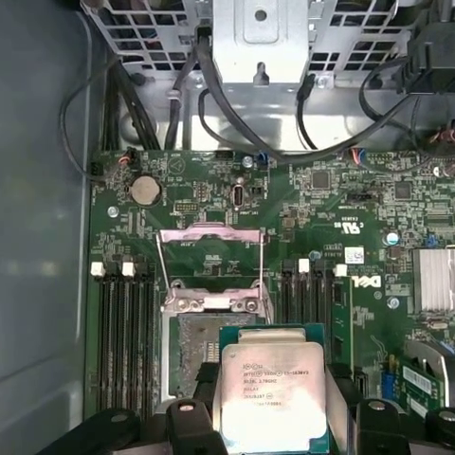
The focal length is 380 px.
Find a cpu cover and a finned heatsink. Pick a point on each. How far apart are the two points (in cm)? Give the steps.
Cpu cover: at (209, 233), depth ~ 22.0 cm
Finned heatsink: at (447, 281), depth ~ 24.7 cm
Offset in the image plane ~ 15.8 cm
Depth offset = 24.7 - 22.0 = 2.7 cm
Total distance = sqrt(offset in the image plane**2 + depth offset**2) = sqrt(15.8**2 + 2.7**2) = 16.0 cm
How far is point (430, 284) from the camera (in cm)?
24.7
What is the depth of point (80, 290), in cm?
25.2
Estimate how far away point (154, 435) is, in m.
0.103
